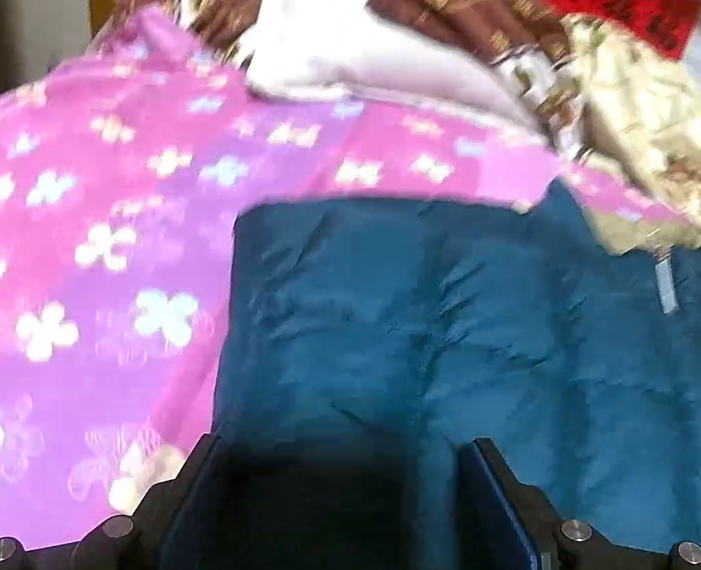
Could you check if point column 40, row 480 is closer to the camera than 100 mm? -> No.
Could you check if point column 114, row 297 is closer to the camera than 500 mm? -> Yes.
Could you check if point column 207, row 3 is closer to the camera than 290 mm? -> No.
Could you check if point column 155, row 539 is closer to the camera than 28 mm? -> No.
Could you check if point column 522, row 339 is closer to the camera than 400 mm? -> Yes.
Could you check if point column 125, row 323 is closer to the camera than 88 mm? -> No.
